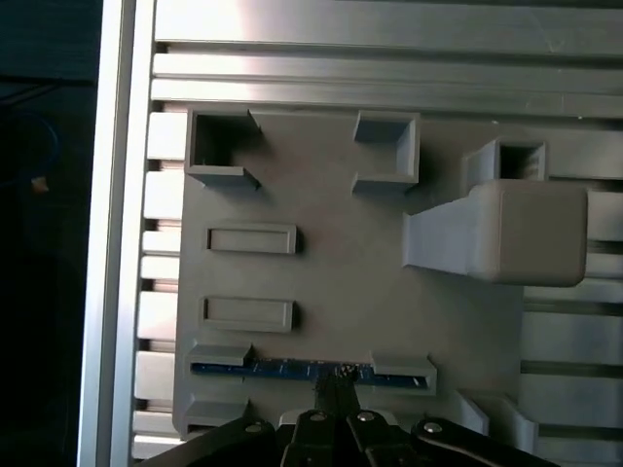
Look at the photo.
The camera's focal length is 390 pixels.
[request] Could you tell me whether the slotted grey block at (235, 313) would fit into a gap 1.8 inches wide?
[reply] yes
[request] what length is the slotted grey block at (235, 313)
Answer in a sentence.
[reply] From one end to the other, the slotted grey block at (235, 313) is roughly 2.2 inches.
